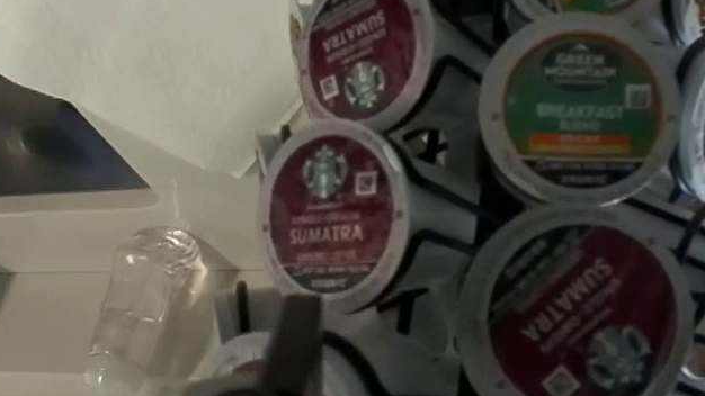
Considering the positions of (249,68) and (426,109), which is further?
(249,68)

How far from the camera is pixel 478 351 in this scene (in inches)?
7.18

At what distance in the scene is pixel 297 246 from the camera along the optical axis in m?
0.190

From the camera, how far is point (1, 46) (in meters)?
0.459

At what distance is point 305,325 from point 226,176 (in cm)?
42.1

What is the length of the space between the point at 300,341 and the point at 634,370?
0.078m

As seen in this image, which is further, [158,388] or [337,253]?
[158,388]

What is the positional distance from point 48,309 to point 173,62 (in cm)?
43.3

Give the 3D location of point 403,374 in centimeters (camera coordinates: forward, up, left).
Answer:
(18.4, -4.0, -1.2)

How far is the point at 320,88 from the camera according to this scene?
8.59 inches

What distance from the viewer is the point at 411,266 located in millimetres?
185

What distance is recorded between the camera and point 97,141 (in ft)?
2.181

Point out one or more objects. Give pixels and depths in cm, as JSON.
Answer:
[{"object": "red side pod", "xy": [332, 208], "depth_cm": 18.8}]

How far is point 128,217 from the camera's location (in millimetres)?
650

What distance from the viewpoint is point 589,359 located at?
17.4 cm

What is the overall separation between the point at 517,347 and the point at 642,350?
2.6 centimetres

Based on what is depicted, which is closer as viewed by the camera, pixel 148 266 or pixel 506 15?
pixel 506 15

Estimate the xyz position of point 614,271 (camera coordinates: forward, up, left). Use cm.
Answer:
(17.7, -1.6, -5.7)
